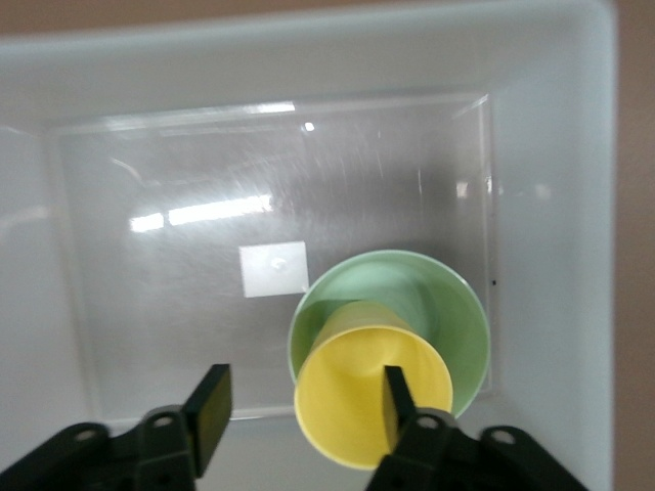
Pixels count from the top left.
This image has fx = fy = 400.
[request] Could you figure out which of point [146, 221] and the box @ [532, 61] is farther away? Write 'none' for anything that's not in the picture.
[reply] point [146, 221]
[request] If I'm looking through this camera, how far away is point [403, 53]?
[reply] 0.202 metres
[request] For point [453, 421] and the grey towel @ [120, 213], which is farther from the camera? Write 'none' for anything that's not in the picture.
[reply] none
